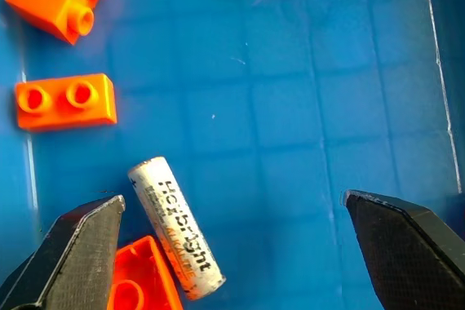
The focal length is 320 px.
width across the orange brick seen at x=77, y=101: 0.6 inches
